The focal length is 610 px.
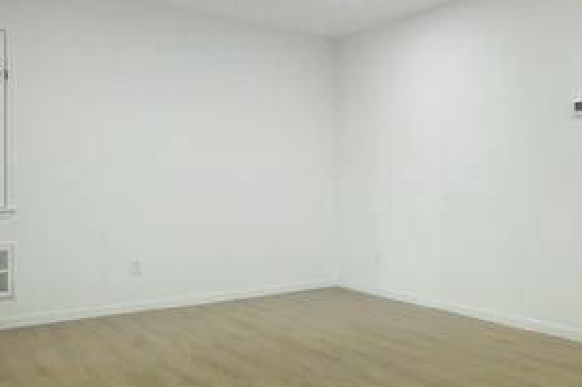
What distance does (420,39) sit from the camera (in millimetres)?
5436

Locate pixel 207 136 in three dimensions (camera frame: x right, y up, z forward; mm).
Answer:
(-724, 532, 5971)

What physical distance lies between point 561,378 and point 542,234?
50.7 inches

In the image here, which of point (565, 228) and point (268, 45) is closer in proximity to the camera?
point (565, 228)

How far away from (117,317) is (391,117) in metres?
2.94

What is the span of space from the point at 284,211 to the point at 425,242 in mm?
1604

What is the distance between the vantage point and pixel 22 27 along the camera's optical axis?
5.24 metres

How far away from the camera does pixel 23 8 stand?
524 cm

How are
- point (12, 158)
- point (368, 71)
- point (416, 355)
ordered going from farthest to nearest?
point (368, 71) > point (12, 158) > point (416, 355)

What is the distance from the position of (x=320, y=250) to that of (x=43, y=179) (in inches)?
105

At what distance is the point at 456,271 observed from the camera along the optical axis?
5.05 metres

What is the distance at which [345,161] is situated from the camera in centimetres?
652

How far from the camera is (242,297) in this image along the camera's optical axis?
6077 millimetres

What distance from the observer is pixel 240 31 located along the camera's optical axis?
20.1ft

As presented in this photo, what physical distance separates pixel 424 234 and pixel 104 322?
8.86 feet

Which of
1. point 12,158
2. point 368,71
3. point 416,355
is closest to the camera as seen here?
point 416,355

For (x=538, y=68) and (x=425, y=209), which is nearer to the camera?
(x=538, y=68)

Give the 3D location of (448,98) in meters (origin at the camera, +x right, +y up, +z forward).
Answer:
(1.38, 0.82, 5.13)

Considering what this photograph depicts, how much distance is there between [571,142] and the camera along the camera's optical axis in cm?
397

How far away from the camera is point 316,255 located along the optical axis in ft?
21.5

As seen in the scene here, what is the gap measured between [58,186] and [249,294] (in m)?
1.92

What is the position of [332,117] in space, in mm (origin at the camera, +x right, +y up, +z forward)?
(474, 818, 6626)
